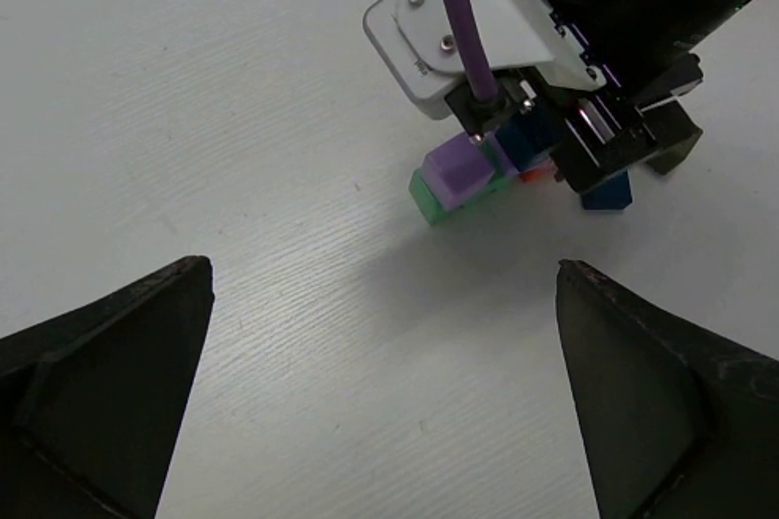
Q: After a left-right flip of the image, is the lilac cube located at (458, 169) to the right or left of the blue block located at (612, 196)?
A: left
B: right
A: B: right
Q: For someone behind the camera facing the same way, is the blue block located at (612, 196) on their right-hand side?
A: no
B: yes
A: B: yes
